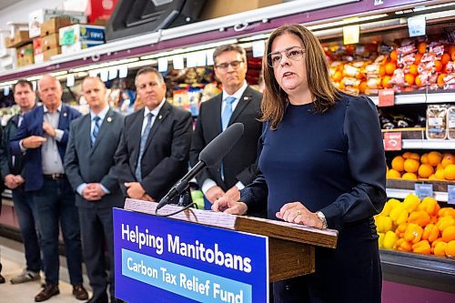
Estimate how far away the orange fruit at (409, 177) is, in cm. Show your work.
Edge pixels: (401, 176), (417, 178)
True size across the line of sight ≈ 8.7 cm
Size in the image = sqrt((417 - 401)^2 + (178 - 176)^2) = 16 px
Focal length ≈ 570 px
Distance = focal length * true size / size in the image = 570 * 8.7 / 16 = 309.9 cm
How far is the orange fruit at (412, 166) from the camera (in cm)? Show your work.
Edge pixels: (403, 165), (419, 165)
True size across the line of sight ≈ 8.8 cm
Size in the image = 419 - 403 = 16 px
Distance = focal length * true size / size in the image = 570 * 8.8 / 16 = 313.5 cm
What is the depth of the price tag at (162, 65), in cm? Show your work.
Edge pixels: (162, 57), (162, 72)
True size across the line of sight ≈ 11.5 cm
Size in the image = 72 - 57 = 15 px
Distance = focal length * true size / size in the image = 570 * 11.5 / 15 = 437.0 cm
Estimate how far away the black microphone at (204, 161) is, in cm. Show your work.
Edge pixels: (156, 210), (242, 123)
True size across the line of sight ≈ 35.0 cm
Size in the image = sqrt((242 - 156)^2 + (210 - 123)^2) = 122 px
Distance = focal length * true size / size in the image = 570 * 35.0 / 122 = 163.5 cm
